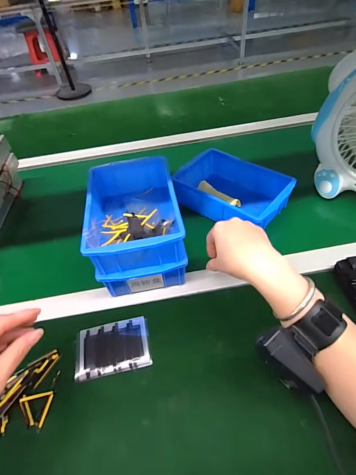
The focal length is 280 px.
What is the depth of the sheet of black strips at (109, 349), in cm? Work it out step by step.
Edge pixels: (76, 357), (148, 340)
Real size: about 10.4 cm
Size in pixels = sqrt((148 - 76)^2 + (357 - 340)^2) = 74 px
Depth = focal length * real size / size in pixels = 280 * 10.4 / 74 = 39.4 cm
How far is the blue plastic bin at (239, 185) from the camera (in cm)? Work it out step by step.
Edge pixels: (174, 173), (281, 212)
Real size: about 22.6 cm
Size in pixels = sqrt((281 - 174)^2 + (212 - 173)^2) = 114 px
Depth = focal length * real size / size in pixels = 280 * 22.6 / 114 = 55.5 cm
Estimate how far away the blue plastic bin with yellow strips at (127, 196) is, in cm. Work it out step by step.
Edge pixels: (133, 159), (133, 270)
Real size: about 17.4 cm
Size in pixels = 270 - 159 = 111 px
Depth = focal length * real size / size in pixels = 280 * 17.4 / 111 = 43.9 cm
